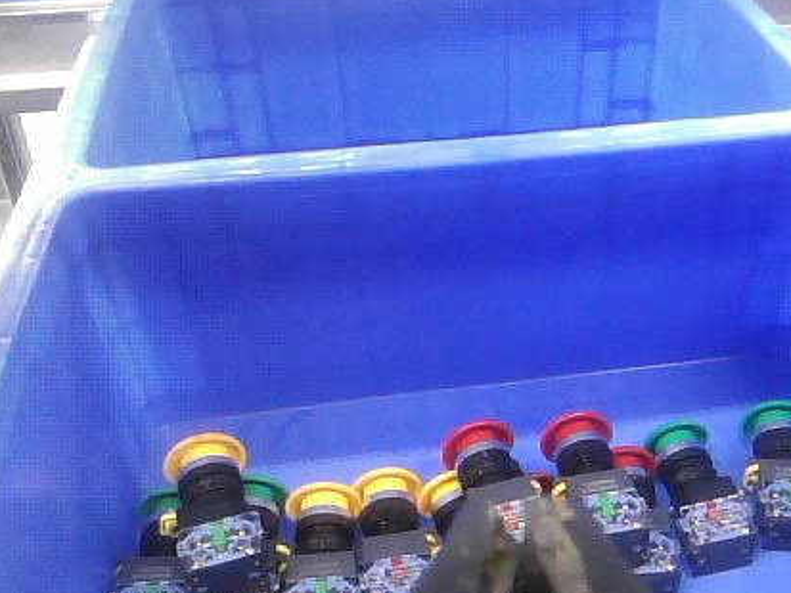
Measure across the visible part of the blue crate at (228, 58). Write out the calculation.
True size ~ 42.9 cm
Edge pixels: (84, 71), (772, 23)
Size in pixels = sqrt((772 - 84)**2 + (71 - 23)**2) = 690 px
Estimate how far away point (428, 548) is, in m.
0.452
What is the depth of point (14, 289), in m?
0.389
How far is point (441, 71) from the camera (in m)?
0.772
